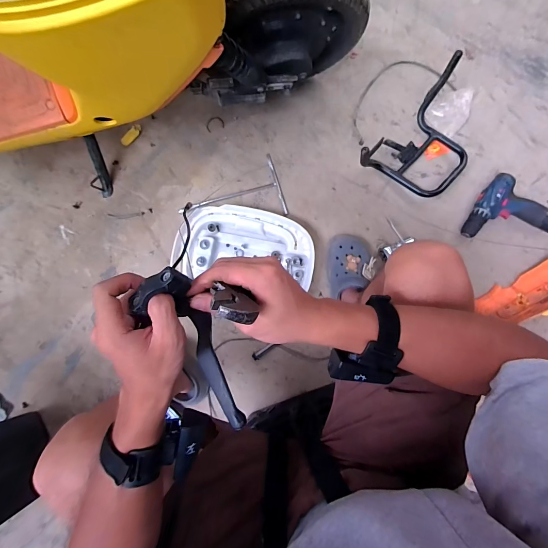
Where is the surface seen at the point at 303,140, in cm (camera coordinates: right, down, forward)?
(8.2, -36.8, 85.0)

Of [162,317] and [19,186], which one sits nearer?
[162,317]

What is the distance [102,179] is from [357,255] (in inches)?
27.48

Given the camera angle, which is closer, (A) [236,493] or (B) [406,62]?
(A) [236,493]

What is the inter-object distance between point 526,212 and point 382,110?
1.479 feet

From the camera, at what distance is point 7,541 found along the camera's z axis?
28.86 inches

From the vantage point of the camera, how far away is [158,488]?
32.6 centimetres

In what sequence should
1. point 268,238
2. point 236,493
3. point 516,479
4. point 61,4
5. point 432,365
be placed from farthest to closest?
1. point 268,238
2. point 236,493
3. point 61,4
4. point 432,365
5. point 516,479

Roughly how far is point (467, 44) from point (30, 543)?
1.710 metres

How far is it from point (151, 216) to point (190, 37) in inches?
19.58

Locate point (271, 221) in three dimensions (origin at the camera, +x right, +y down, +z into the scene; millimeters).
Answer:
(-6, -138, 803)

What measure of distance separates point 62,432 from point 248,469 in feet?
0.842

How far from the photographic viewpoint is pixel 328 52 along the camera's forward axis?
29.63 inches

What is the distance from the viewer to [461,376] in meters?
0.294

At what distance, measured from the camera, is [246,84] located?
2.021 feet

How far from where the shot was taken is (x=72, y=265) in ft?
2.680

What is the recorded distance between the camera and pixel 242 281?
27.8cm

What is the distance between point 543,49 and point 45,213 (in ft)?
4.711

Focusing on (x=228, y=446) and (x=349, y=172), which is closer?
(x=228, y=446)

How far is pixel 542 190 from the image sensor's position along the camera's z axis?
0.810 m

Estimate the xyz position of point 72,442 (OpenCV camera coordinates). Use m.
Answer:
(-0.234, 0.195, 0.357)

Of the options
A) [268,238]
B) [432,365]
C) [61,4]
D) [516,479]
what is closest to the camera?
[516,479]

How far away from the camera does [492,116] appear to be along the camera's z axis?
83.7cm
